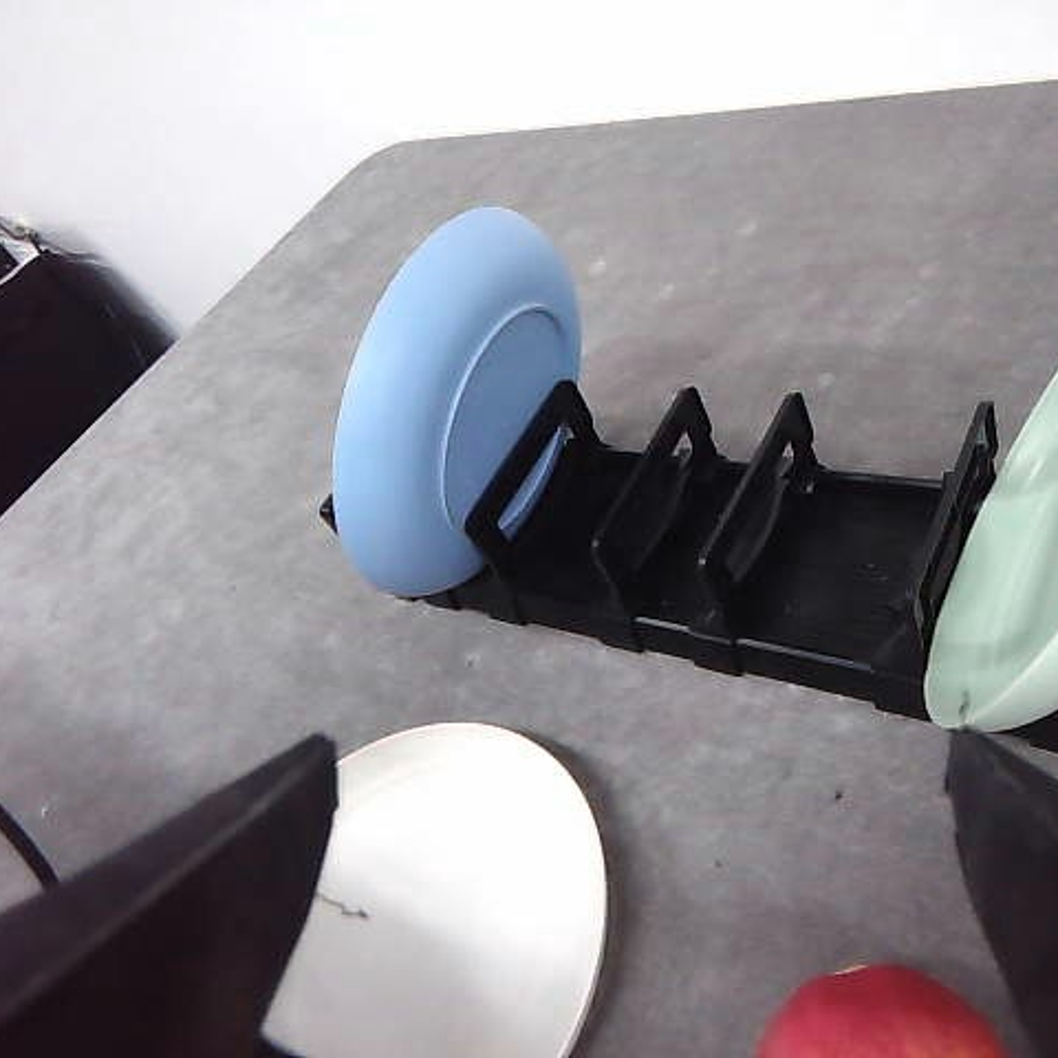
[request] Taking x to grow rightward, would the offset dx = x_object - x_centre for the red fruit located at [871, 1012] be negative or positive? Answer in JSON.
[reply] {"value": "positive"}
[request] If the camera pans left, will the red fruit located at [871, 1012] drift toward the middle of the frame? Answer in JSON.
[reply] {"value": "no"}
